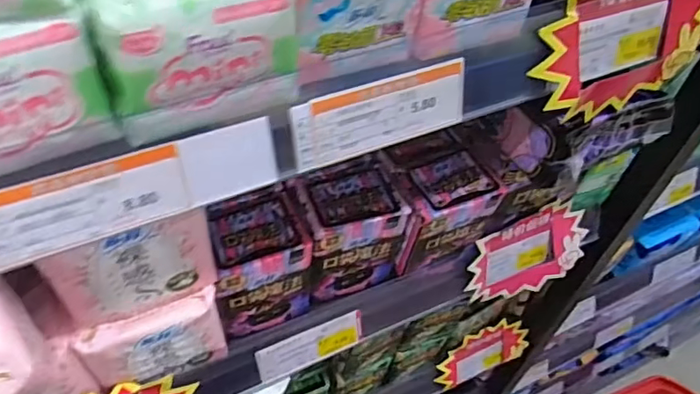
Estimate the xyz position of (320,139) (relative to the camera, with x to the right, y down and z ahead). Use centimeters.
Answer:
(-1.6, -3.1, 29.3)

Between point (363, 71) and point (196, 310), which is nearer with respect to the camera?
point (363, 71)

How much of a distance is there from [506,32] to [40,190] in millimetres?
264

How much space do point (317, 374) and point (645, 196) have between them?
399mm

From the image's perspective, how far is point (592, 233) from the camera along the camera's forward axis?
622 mm

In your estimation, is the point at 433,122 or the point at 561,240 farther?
the point at 561,240

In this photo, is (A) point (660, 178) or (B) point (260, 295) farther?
(A) point (660, 178)

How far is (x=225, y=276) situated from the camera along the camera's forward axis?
38.8 centimetres

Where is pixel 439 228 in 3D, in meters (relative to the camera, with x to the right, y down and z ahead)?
(0.072, 0.025, 0.456)

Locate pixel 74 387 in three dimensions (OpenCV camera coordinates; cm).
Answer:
(-19.5, 13.4, 37.7)

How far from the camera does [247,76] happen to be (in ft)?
0.83

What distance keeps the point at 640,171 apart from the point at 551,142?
0.22 m

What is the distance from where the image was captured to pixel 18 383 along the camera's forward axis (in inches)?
9.54

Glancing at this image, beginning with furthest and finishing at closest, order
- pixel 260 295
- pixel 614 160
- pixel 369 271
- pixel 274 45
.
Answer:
pixel 614 160 > pixel 369 271 > pixel 260 295 > pixel 274 45

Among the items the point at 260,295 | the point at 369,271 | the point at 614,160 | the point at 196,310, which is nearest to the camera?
the point at 196,310

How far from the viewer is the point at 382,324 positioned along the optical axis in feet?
1.73

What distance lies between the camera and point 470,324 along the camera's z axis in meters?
0.72

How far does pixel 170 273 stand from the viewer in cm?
34.0

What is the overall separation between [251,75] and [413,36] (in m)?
0.10

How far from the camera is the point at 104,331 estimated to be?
35.0 centimetres

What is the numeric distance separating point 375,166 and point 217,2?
0.884 feet

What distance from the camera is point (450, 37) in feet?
1.02

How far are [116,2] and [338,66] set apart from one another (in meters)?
0.12
